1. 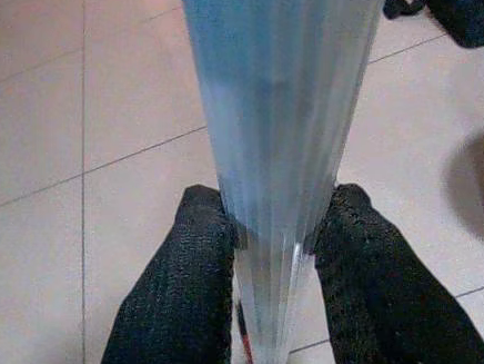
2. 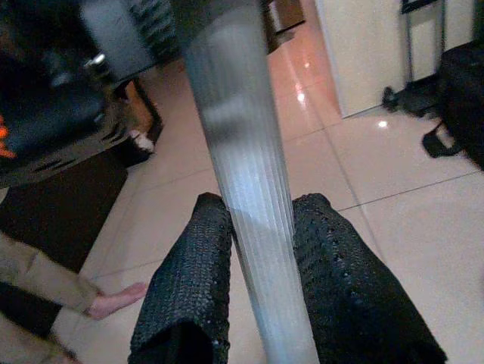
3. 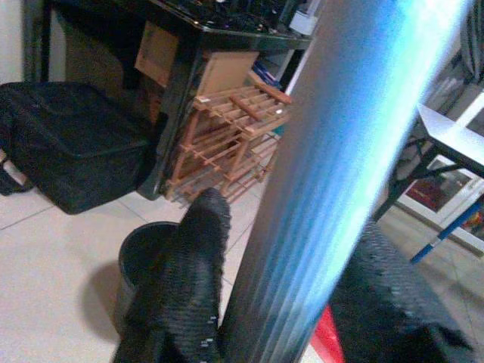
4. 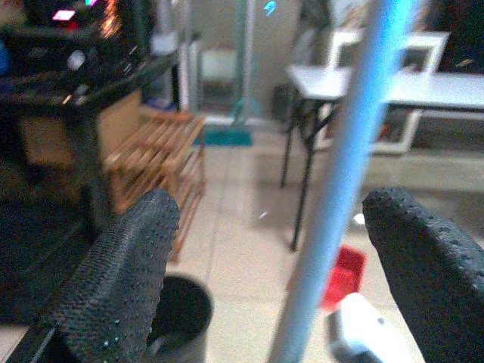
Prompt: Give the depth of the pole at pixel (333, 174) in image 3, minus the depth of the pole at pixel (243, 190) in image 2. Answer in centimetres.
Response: -2.9

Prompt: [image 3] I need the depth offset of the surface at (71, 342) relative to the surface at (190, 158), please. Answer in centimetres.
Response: -42.4

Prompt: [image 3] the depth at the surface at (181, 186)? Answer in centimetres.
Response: 112.1

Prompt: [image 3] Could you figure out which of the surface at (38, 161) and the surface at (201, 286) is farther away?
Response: surface at (38, 161)

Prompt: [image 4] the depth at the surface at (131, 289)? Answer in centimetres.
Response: 6.6

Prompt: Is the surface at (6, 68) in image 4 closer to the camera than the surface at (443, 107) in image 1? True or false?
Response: false

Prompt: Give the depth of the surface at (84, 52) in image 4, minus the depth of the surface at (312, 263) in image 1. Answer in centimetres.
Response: 89.1

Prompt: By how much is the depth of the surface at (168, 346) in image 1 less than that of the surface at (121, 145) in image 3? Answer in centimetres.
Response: 85.6

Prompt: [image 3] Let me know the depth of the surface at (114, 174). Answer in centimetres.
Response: 93.9

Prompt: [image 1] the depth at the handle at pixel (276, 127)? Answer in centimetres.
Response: 6.2

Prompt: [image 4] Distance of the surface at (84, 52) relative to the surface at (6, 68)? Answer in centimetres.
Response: 29.1

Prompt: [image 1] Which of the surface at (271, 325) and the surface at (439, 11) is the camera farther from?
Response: surface at (439, 11)

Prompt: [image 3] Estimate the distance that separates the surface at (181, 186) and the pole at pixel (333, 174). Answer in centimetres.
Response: 109.4

